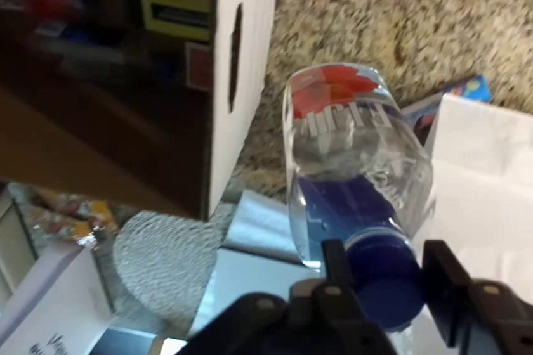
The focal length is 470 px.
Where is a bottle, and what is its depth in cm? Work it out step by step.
Position in the image: (358, 163)
Edge pixels: (288, 201), (430, 193)
Apparent size = √((430 − 288)² + (201 − 193)²) = 142 px
Real size ≈ 6.9 cm
Distance from the camera = focal length × real size / apparent size = 470 × 6.9 / 142 = 22.8 cm
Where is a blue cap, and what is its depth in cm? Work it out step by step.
Position in the image: (386, 273)
Edge pixels: (376, 235), (400, 329)
Apparent size = √((400 − 376)² + (329 − 235)²) = 97 px
Real size ≈ 3.6 cm
Distance from the camera = focal length × real size / apparent size = 470 × 3.6 / 97 = 17.4 cm
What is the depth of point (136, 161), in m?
0.532
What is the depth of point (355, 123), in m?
0.230
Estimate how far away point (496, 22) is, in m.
0.542
